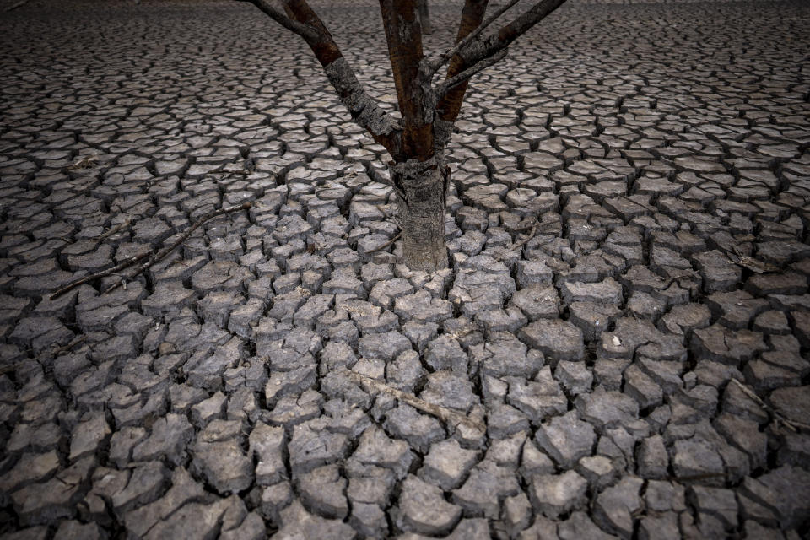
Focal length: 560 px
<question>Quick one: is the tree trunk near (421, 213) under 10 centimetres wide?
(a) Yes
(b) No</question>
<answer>b</answer>
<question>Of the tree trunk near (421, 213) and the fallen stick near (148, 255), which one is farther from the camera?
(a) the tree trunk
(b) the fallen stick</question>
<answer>b</answer>
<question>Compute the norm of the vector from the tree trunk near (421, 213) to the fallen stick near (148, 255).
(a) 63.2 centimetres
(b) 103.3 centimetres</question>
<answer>b</answer>
